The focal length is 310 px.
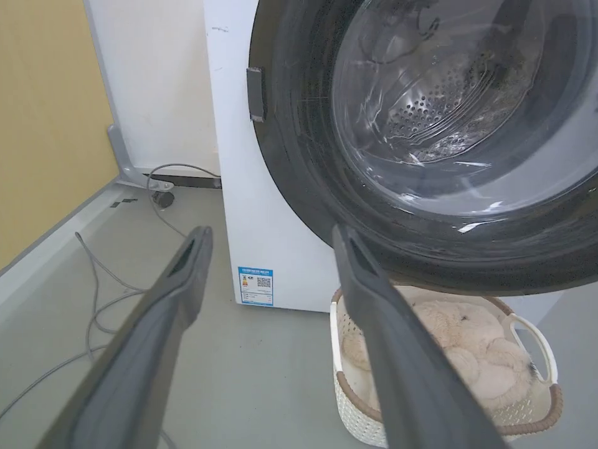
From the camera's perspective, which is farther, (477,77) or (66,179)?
(66,179)

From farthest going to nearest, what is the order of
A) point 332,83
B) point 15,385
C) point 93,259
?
point 93,259 → point 15,385 → point 332,83

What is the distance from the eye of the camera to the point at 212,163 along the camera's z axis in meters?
1.072

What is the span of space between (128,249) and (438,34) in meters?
0.870

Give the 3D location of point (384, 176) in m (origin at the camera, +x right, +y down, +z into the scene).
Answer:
(0.130, -0.074, 0.477)

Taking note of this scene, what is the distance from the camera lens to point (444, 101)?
44.2 centimetres

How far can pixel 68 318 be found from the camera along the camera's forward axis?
2.143 feet

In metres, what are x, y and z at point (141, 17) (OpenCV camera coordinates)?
(-0.450, -0.590, 0.811)

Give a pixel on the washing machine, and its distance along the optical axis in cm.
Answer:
(237, 187), 47.9 cm

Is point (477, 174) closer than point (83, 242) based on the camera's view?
Yes

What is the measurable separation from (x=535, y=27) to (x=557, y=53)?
0.042 metres

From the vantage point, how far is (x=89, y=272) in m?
0.767

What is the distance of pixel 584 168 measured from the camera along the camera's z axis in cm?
43.0

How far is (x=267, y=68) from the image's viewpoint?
342mm

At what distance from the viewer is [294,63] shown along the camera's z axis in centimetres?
34.9

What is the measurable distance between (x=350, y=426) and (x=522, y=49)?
0.571 m

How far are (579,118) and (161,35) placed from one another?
969mm

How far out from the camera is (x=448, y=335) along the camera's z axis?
492 mm
